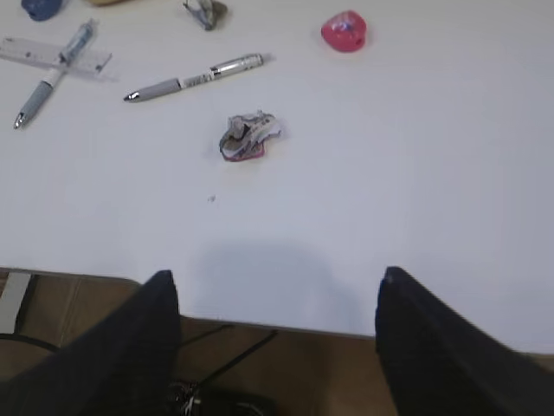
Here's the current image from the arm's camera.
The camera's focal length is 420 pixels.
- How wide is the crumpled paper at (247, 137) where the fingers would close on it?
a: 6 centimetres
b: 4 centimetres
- b
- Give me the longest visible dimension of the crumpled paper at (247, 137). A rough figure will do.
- 5 centimetres
